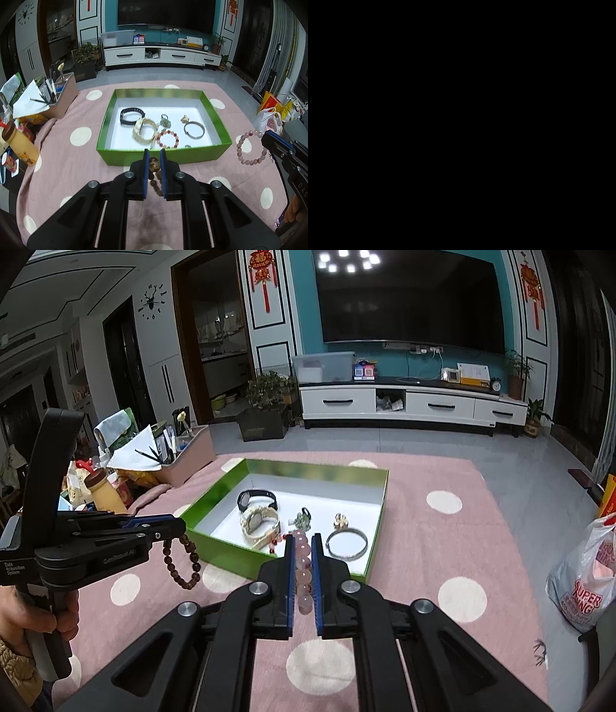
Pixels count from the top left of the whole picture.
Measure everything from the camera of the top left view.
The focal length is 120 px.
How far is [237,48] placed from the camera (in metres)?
1.806

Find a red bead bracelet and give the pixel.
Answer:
[167,138]

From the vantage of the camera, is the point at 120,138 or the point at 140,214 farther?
the point at 120,138

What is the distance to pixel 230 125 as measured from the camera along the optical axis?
0.351 meters

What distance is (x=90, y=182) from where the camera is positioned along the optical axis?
0.067 meters

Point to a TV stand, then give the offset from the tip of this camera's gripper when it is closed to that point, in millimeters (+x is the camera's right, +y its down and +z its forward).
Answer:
(161,55), offset (123, -1057, 1474)

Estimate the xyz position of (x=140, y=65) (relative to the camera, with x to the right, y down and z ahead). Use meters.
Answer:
(-0.205, -0.893, 1.716)

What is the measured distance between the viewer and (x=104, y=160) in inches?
8.67

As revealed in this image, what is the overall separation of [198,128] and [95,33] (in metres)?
2.059

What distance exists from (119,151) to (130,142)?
0.094 meters

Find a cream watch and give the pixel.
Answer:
(144, 128)

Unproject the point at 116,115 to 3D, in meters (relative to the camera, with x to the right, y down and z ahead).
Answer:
(-0.113, -0.020, 0.349)

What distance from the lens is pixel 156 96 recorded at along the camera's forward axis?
0.356 m

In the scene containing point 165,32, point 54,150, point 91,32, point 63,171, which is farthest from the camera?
point 165,32

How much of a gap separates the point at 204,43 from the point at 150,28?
3.432ft

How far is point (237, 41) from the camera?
1691 millimetres

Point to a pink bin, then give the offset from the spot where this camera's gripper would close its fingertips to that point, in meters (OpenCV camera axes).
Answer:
[61,96], offset (-0.324, -0.124, 0.186)

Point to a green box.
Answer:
[165, 155]

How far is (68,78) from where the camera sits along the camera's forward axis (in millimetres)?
342

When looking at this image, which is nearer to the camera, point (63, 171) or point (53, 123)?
point (63, 171)

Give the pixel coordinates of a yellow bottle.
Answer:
[21,144]

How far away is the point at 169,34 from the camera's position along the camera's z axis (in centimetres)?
160.4

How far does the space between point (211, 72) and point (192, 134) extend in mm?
2141
